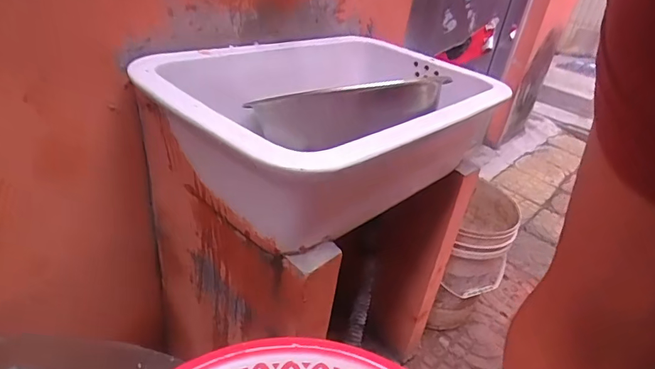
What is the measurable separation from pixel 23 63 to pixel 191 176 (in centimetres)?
24.9

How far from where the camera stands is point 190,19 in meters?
0.685

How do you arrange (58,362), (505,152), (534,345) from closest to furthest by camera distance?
(534,345)
(58,362)
(505,152)

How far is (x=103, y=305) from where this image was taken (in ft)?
2.912

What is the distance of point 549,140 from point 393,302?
5.857 ft

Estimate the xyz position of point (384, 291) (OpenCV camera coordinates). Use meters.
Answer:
(0.137, 0.258, 1.061)

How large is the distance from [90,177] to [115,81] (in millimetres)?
167

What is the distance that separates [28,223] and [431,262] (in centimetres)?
82.2

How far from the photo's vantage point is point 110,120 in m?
0.676

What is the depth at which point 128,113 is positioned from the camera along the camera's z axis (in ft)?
2.271

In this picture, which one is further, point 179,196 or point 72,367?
point 179,196

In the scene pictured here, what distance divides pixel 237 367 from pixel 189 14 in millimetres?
513

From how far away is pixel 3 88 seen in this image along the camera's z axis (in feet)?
1.815

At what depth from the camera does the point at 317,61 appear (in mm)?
866

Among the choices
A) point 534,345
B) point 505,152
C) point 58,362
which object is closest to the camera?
point 534,345

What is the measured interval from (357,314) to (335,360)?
0.553m

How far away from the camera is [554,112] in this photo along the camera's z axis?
2.523 m

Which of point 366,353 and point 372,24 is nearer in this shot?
point 366,353

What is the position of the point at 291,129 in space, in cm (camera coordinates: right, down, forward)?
(-5.5, -8.3, 66.5)

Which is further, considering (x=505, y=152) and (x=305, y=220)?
(x=505, y=152)

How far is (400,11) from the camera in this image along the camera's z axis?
3.526 ft

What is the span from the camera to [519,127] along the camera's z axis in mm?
2287

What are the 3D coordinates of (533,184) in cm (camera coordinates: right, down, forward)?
(94.0, -0.1, 200.5)
